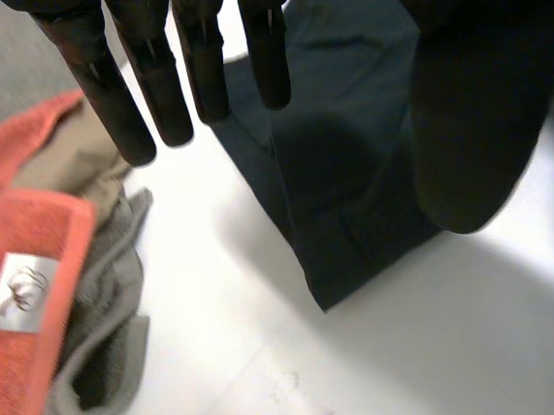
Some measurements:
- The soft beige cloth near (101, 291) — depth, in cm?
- approx. 28.6 cm
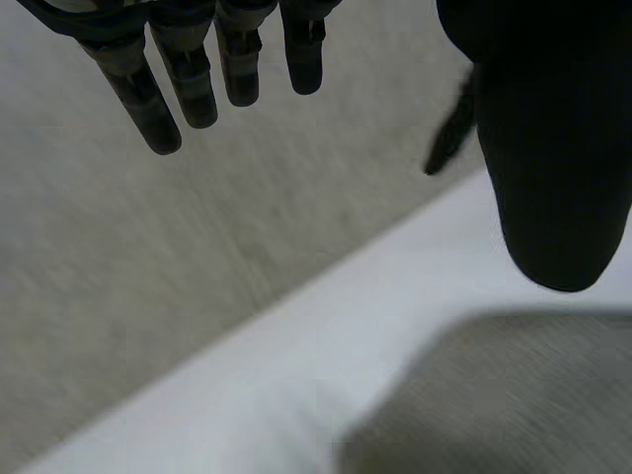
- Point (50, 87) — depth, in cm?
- approx. 53.2 cm
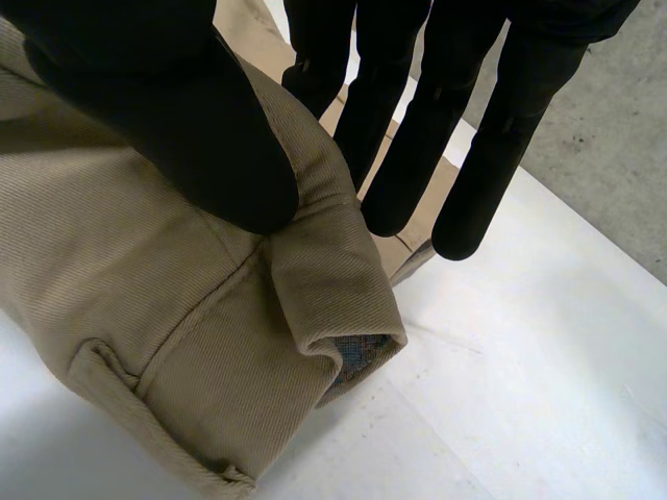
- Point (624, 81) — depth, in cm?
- approx. 53.4 cm
